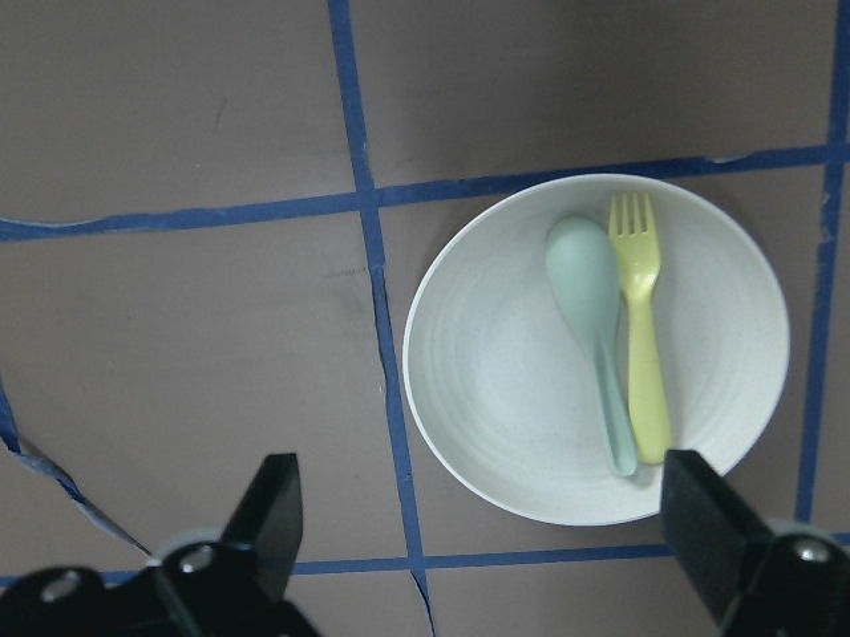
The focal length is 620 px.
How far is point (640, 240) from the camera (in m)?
0.305
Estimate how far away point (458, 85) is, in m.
0.297
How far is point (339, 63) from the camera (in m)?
0.295
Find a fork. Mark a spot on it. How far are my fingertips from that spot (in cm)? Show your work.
Where the fingertips would meet: at (480, 466), depth ≈ 15.9 cm
Fork: at (632, 232), depth ≈ 30.7 cm
Forward = object depth − fingertip depth = 30.7 − 15.9 = 14.8 cm
Right of the fingertips ≈ 8.6 cm
Down from the fingertips ≈ -8.0 cm
Distance = √(forward² + right² + down²) = √(14.8² + 8.6² + (-8.0)²) = 18.9 cm
